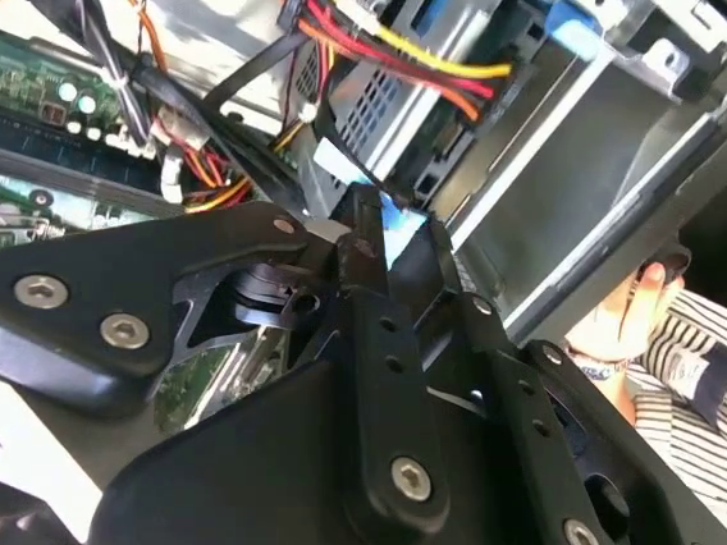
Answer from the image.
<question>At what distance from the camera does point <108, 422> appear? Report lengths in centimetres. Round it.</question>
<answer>7 centimetres</answer>
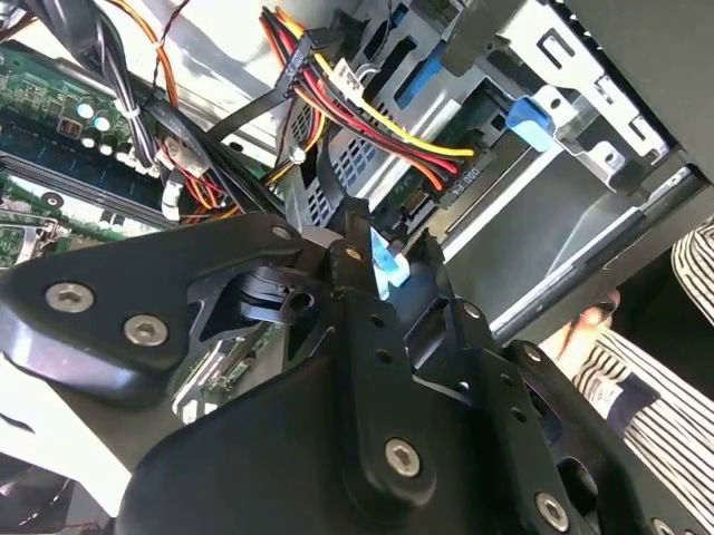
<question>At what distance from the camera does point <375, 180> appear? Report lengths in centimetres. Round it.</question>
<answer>16 centimetres</answer>
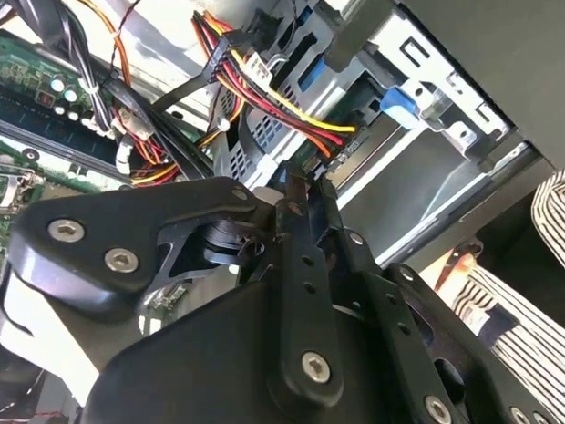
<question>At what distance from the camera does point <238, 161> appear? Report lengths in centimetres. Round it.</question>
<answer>20 centimetres</answer>
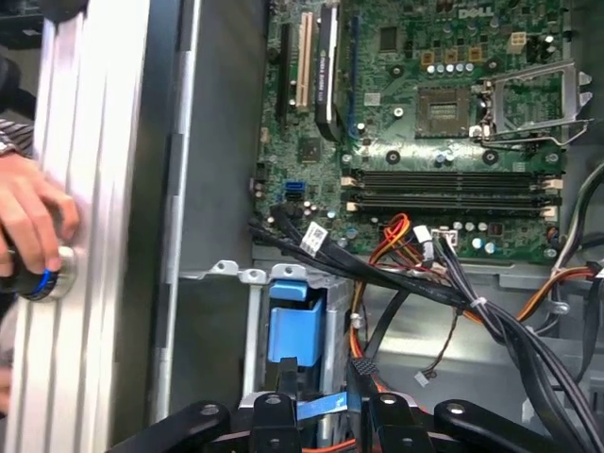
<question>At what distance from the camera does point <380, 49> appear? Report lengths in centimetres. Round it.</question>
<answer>32 centimetres</answer>
